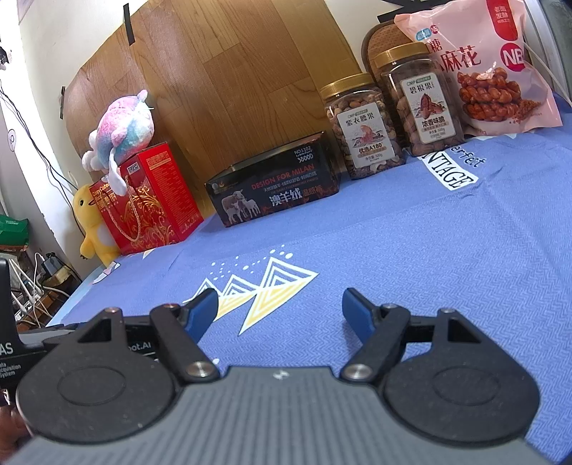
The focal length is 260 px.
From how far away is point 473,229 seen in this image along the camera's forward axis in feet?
0.518

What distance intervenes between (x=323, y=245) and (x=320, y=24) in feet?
1.302

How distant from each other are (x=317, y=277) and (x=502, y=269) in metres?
0.138

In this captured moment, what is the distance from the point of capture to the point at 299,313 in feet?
0.597

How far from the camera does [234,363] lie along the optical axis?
0.163 meters

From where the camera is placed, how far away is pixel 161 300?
285mm

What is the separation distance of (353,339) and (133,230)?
51.9 cm

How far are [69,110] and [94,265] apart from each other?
1.590 ft

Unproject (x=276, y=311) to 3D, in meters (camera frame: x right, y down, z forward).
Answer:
(-0.001, 0.061, 0.194)

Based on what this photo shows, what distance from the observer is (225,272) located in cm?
28.7

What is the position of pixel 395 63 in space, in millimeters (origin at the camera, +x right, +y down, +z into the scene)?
(169, -238, 299)

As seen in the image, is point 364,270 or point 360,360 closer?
point 360,360

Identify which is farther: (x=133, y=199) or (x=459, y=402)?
(x=133, y=199)

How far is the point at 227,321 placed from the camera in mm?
208

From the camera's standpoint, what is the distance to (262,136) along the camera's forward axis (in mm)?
497

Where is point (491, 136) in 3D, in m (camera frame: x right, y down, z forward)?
(0.320, -0.141, 0.284)

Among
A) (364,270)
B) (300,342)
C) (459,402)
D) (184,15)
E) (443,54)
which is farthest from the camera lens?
(184,15)

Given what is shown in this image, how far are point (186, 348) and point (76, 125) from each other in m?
0.817

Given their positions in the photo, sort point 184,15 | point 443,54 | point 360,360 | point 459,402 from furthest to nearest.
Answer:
point 184,15 > point 443,54 > point 360,360 > point 459,402

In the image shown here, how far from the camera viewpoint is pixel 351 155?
37.7cm

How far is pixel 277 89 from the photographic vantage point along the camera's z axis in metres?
0.441

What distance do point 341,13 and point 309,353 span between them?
508 mm

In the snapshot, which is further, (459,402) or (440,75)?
(440,75)
